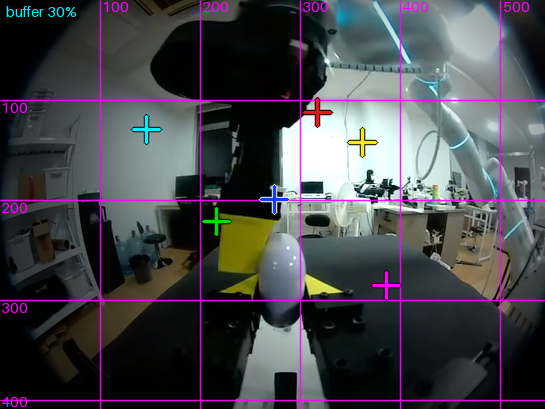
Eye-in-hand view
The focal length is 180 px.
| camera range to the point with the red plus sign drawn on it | 8.8 ft |
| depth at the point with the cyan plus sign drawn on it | 6.2 ft |
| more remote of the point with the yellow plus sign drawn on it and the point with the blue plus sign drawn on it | the point with the yellow plus sign drawn on it |
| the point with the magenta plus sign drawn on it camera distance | 1.0 ft |
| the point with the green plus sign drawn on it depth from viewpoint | 6.0 ft |
